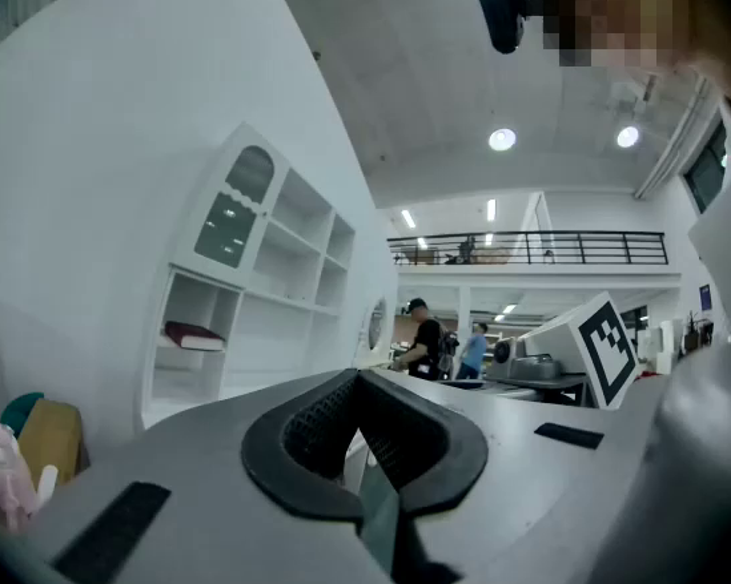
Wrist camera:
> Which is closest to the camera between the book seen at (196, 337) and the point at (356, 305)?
The book seen at (196, 337).
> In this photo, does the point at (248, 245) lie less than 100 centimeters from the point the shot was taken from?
Yes.
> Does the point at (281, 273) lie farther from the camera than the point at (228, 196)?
Yes.
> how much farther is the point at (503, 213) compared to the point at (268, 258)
Around 366.9 centimeters.
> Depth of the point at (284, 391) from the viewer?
Around 8.0 centimeters.
